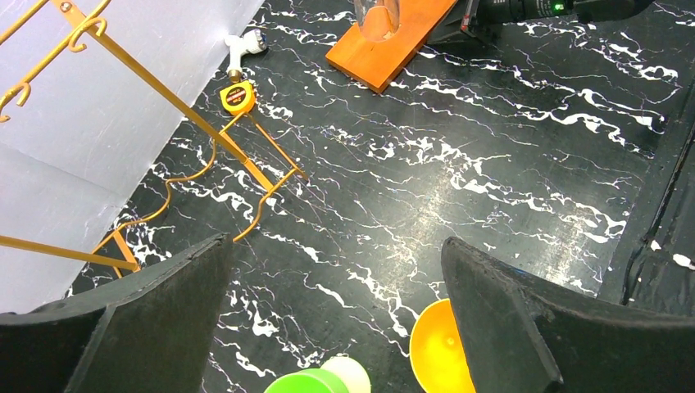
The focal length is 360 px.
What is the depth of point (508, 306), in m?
0.091
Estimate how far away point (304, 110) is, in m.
0.603
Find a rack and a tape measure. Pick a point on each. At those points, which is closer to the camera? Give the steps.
Rack: pixel (90, 24), depth ≈ 26.6 cm
Tape measure: pixel (238, 96), depth ≈ 62.2 cm
Comparison: 26.6 < 62.2
Closer: rack
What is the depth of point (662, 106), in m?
0.470
